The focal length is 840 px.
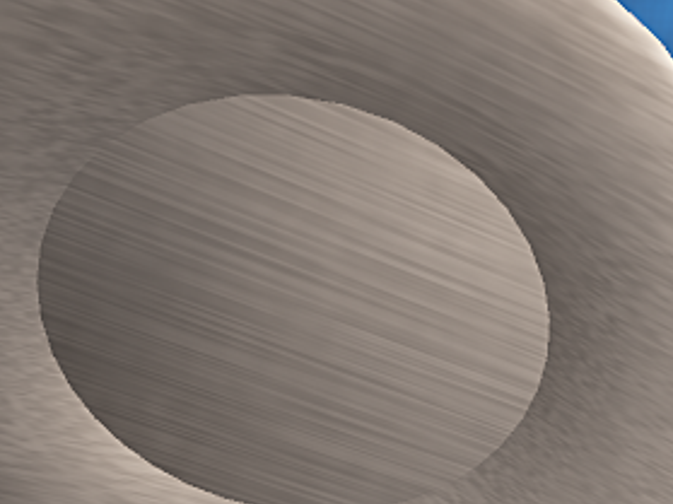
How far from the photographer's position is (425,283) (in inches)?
7.03

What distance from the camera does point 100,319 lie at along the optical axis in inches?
7.69

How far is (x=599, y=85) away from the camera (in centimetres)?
14.2

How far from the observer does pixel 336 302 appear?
0.605ft

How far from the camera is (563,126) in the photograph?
14.9cm

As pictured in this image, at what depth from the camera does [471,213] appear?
16.9 cm

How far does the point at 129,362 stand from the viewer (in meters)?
0.20

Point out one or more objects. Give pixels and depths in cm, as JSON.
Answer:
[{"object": "plate", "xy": [273, 247], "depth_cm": 17.9}]
